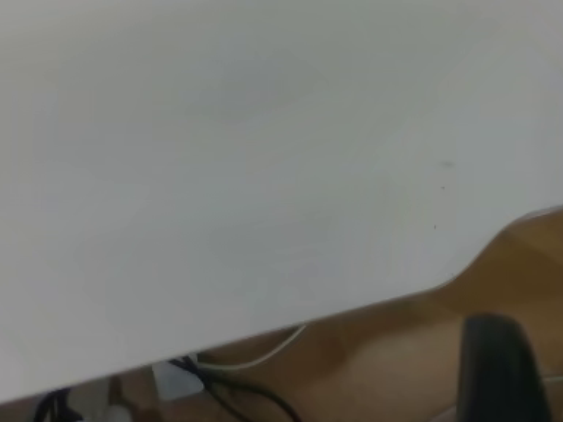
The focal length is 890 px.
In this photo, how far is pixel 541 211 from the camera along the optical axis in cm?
44.4

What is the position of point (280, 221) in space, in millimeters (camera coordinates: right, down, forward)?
(-1, 5, 448)

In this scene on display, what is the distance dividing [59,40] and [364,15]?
0.159 meters

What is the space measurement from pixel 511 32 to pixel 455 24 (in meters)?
0.030

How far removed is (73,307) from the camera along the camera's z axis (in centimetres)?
44.5

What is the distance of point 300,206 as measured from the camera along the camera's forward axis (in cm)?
44.9

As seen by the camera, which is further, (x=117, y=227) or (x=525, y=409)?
(x=117, y=227)

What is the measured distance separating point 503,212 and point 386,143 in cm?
6.9

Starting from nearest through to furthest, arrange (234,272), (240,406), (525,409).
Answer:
(525,409) < (234,272) < (240,406)

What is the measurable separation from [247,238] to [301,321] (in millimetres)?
49

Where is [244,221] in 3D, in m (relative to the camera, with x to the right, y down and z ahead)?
(-0.018, 0.005, 0.449)

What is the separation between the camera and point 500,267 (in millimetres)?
1194

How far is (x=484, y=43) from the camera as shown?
0.462m

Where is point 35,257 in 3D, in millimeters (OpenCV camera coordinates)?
(-119, 22, 451)

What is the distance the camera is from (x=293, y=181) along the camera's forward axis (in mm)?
452

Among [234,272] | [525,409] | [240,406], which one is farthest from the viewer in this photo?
[240,406]

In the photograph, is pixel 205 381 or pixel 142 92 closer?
pixel 142 92

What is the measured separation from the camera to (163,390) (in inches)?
47.37

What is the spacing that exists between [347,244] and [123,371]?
0.402ft

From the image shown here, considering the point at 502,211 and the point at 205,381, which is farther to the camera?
the point at 205,381

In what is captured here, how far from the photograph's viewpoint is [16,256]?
452mm

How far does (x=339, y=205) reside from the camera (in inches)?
17.64

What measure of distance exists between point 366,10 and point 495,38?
2.74 inches
